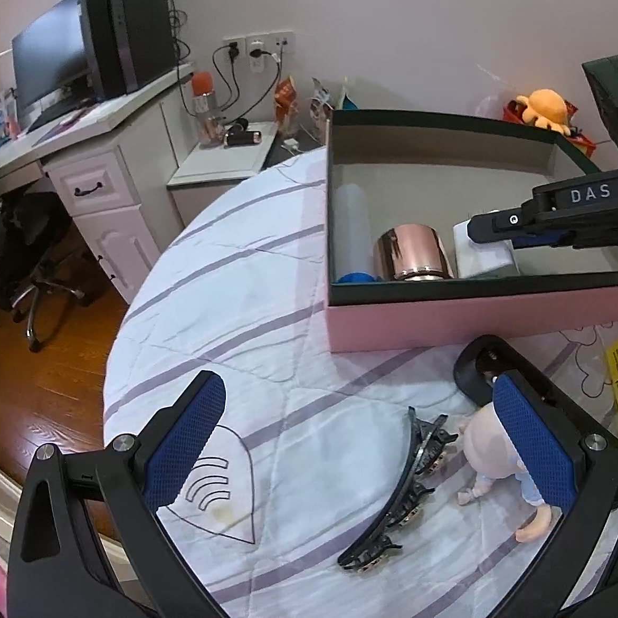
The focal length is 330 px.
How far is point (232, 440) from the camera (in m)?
0.146
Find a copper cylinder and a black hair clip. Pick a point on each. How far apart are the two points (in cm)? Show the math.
Copper cylinder: at (409, 252), depth: about 18.2 cm
Black hair clip: at (430, 438), depth: about 14.5 cm
Gap across the image: about 9.4 cm
Depth gap = 18.2 - 14.5 = 3.7 cm
Distance = sqrt(gap across the image^2 + depth gap^2) = sqrt(9.4^2 + 3.7^2) = 10.1 cm
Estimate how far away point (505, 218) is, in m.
0.176
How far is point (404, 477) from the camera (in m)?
0.131
